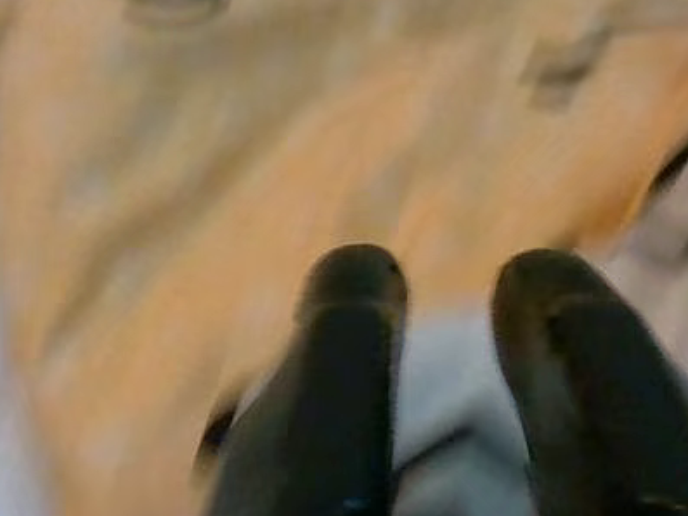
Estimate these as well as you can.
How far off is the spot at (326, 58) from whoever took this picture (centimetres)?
25.4
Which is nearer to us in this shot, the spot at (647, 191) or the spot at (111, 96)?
spot at (647, 191)
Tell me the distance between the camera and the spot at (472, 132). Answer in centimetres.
22.6
